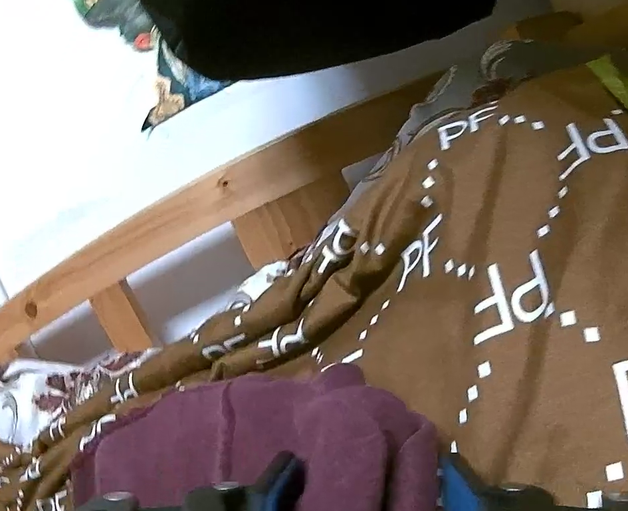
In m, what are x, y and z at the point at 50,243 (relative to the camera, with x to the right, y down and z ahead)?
(-0.340, -0.029, 0.580)

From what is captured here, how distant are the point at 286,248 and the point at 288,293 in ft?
0.710

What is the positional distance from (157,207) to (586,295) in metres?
0.434

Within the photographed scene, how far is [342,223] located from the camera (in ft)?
0.866

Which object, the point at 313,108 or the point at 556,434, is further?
the point at 313,108

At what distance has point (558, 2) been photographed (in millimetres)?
428

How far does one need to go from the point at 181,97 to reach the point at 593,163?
18.61 inches

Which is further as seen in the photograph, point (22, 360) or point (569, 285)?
point (22, 360)

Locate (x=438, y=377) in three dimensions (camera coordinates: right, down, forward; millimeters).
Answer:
(46, 45, 177)

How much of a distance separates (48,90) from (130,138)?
0.478 feet

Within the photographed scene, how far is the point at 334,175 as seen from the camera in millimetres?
474

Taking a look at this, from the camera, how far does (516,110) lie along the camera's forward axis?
213mm

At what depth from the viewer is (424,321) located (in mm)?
200

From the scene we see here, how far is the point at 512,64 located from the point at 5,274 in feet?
2.109

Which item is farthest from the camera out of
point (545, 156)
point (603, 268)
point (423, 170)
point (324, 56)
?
point (324, 56)

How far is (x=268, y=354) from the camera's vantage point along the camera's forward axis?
274 mm

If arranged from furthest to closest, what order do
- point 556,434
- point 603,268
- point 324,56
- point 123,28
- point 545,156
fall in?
1. point 123,28
2. point 324,56
3. point 545,156
4. point 603,268
5. point 556,434

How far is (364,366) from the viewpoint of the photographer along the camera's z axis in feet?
0.712

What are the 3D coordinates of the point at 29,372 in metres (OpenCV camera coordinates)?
(-0.352, 0.125, 0.526)

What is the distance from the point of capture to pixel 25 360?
21.54 inches

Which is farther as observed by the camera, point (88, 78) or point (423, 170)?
point (88, 78)

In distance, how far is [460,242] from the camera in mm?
202

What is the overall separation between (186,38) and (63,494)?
31.1 cm
